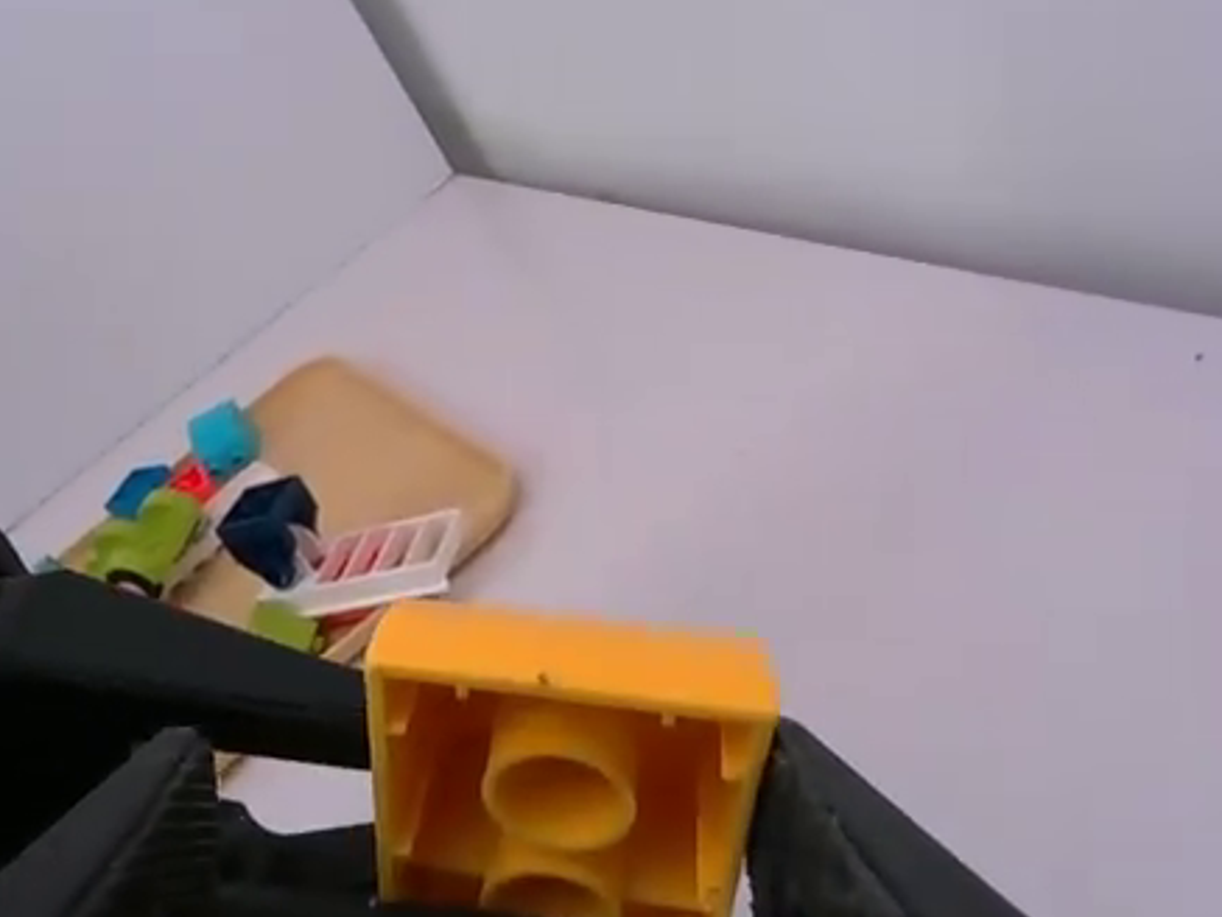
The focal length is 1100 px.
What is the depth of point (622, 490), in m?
0.474
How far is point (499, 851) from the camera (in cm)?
9.9
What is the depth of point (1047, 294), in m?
0.439
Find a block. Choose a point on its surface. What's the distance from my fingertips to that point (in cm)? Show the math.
Where the fingertips would meet: at (478, 784), depth: about 9.5 cm
Block: at (574, 747), depth: about 8.8 cm
Ahead = object depth - fingertip depth = 8.8 - 9.5 = -0.7 cm
Right of the fingertips: about 0.8 cm
Down from the fingertips: about -0.6 cm
Distance = sqrt(ahead^2 + right^2 + down^2) = sqrt((-0.7)^2 + 0.8^2 + (-0.6)^2) = 1.2 cm
